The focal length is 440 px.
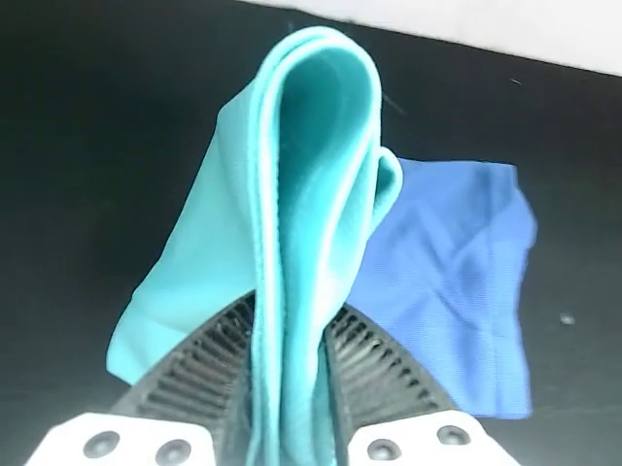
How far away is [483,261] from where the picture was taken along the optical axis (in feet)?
1.141

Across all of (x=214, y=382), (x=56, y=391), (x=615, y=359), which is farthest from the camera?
(x=615, y=359)

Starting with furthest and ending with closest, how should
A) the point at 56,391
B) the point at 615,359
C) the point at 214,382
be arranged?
the point at 615,359 → the point at 56,391 → the point at 214,382

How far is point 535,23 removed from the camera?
40.0cm

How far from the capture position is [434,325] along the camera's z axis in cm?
32.8

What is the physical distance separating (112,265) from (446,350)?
0.791 ft

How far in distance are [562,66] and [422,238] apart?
0.771 feet

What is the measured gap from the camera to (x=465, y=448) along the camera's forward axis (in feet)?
0.243

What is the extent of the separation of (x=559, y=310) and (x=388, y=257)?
151 millimetres

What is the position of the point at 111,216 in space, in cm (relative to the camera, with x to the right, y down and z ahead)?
(-13.0, -0.7, 29.5)

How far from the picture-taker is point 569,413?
0.338m

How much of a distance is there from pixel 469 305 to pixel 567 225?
0.401ft

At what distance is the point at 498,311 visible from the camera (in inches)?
13.46

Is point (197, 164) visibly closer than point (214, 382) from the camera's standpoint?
No

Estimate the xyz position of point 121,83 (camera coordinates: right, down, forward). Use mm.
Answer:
(-132, -103, 319)

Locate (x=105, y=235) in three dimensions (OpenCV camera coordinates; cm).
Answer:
(-13.2, 0.6, 29.2)

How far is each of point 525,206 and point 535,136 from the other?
0.071m

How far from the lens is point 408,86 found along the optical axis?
378 mm

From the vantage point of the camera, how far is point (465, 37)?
1.323ft

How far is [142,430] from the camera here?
75mm

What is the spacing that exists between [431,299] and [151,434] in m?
0.284

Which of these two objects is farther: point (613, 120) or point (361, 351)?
point (613, 120)

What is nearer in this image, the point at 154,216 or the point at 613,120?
the point at 154,216
